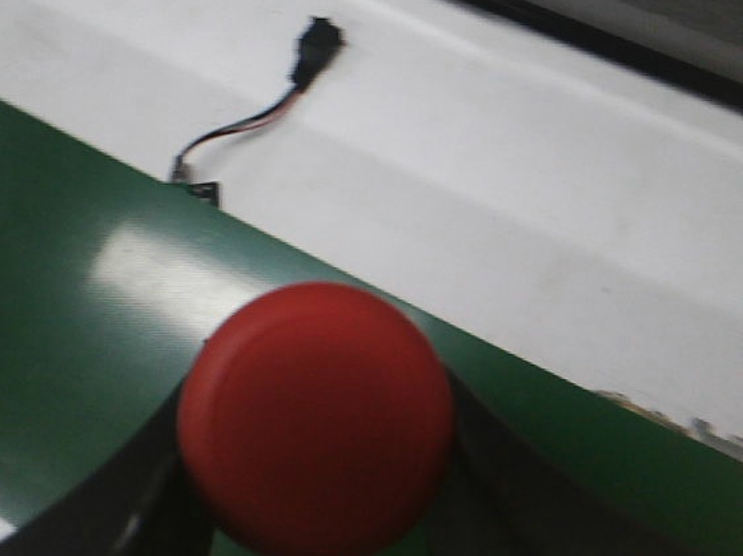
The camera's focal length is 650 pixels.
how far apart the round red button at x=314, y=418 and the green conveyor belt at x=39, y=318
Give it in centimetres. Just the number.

22.7

